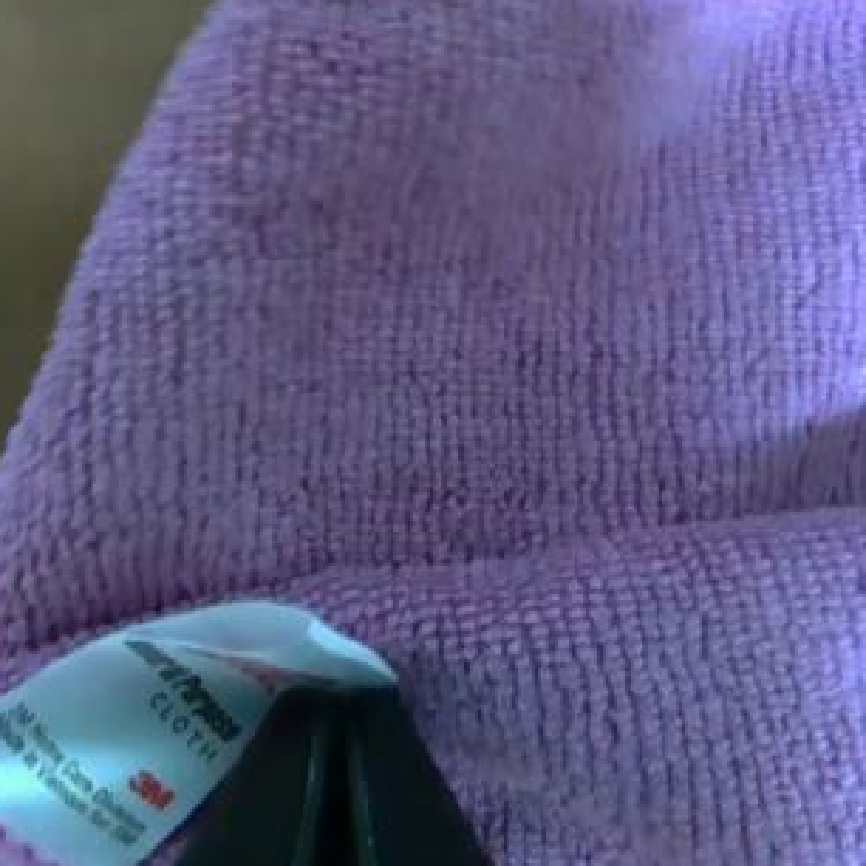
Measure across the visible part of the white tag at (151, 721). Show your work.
Actual size ~ 3.4 cm
Opposite edges: (5, 825), (305, 612)
Apparent size = sqrt((305 - 5)**2 + (825 - 612)**2) = 368 px
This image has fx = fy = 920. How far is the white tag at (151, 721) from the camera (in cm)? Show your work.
Depth = focal length * actual size / apparent size = 920 * 3.4 / 368 = 8.5 cm
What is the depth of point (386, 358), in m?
0.098
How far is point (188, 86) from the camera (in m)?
0.094
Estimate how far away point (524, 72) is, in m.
0.099
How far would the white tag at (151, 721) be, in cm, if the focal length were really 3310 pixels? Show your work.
Depth = focal length * actual size / apparent size = 3310 * 3.4 / 368 = 30.6 cm
